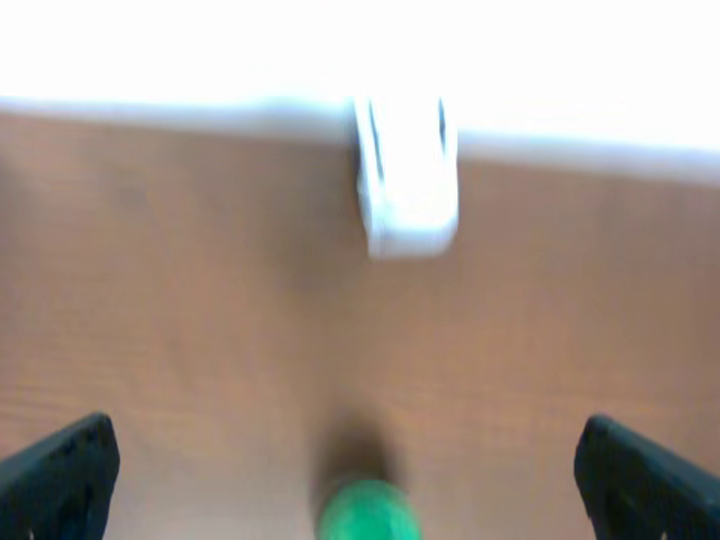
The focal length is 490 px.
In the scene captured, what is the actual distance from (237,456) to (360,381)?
12.0 cm

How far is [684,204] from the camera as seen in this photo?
1.857 ft

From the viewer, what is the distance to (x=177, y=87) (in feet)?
1.614

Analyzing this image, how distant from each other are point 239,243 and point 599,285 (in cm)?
36.5

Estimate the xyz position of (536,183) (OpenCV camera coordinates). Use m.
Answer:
(0.193, -0.095, 0.543)

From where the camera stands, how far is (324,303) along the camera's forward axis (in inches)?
17.80

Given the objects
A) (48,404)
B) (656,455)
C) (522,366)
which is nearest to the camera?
(656,455)

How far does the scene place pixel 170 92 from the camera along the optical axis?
0.496m

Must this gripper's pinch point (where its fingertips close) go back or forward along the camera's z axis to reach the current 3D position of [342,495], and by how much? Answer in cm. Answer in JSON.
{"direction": "forward", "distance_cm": 30.0}

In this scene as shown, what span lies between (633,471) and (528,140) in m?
0.539

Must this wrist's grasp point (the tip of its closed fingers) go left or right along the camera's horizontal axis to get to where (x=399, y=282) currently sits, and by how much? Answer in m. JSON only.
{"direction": "right", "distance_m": 0.042}

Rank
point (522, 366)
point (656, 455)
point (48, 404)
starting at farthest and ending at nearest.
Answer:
1. point (522, 366)
2. point (48, 404)
3. point (656, 455)

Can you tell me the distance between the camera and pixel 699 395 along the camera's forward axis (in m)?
0.480

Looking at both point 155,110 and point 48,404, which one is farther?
point 155,110

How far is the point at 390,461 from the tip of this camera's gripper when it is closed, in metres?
0.342

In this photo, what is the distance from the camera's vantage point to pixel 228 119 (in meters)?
0.509

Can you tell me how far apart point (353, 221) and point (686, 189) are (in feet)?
1.301

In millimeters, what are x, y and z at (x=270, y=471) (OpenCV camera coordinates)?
(-73, 164, 392)

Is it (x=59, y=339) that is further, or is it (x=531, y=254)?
(x=531, y=254)

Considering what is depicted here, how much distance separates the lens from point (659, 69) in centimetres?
48.8

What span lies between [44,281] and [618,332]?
1.779 ft

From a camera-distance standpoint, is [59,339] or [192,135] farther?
[192,135]

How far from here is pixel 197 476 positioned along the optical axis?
382mm

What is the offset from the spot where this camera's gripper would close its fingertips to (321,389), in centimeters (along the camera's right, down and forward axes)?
(-2.9, 7.0, 32.8)

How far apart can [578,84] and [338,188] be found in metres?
0.267

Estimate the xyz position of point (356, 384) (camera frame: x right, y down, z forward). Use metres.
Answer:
(-0.004, 0.101, 0.429)

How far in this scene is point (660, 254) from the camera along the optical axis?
1.754 ft
